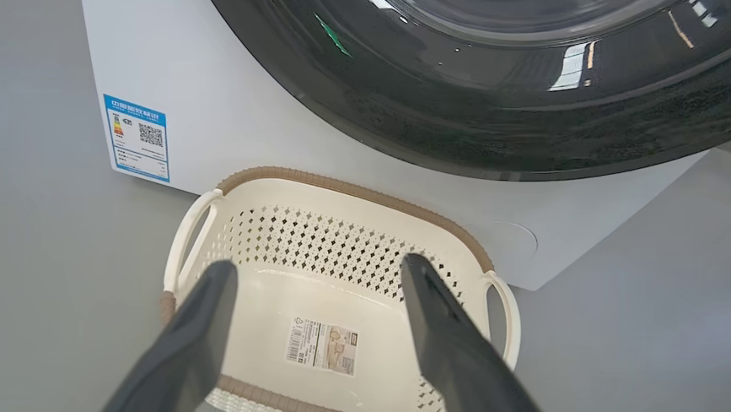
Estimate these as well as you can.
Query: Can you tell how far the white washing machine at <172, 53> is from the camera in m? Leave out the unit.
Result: 0.36
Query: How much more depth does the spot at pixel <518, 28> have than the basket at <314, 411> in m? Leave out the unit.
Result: 0.05
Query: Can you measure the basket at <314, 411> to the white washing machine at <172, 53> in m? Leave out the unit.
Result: 0.32
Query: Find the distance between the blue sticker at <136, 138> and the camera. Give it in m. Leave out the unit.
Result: 0.44
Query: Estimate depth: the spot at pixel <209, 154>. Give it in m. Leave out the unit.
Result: 0.44
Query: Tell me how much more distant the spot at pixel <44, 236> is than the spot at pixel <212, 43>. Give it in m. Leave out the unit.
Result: 0.07
